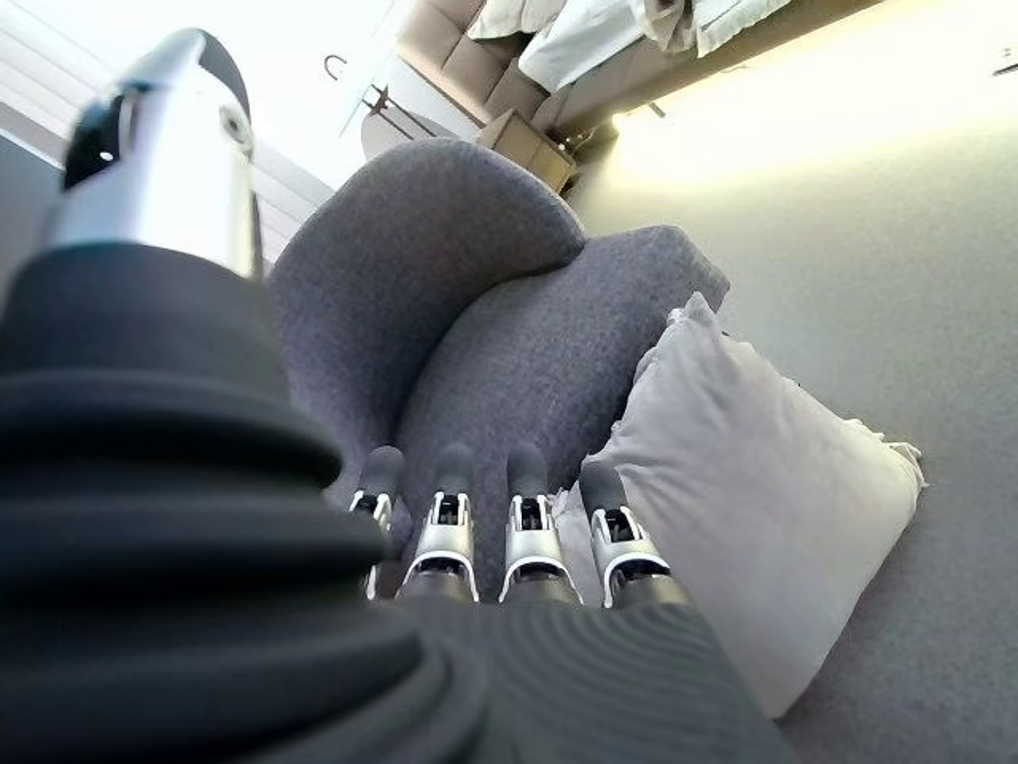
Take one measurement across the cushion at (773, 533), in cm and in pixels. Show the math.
Real span ≈ 34.4 cm
Edge pixels: (617, 422), (859, 594)
Apparent span = √((859 − 617)² + (594 − 422)²) = 297 px
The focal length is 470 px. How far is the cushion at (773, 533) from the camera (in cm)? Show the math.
Distance = focal length × real span / apparent span = 470 × 34.4 / 297 = 54.4 cm
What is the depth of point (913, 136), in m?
0.735
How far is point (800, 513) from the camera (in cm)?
50.5
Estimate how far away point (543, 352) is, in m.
0.639
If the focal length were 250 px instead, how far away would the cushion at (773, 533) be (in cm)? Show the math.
Distance = focal length × real span / apparent span = 250 × 34.4 / 297 = 29.0 cm
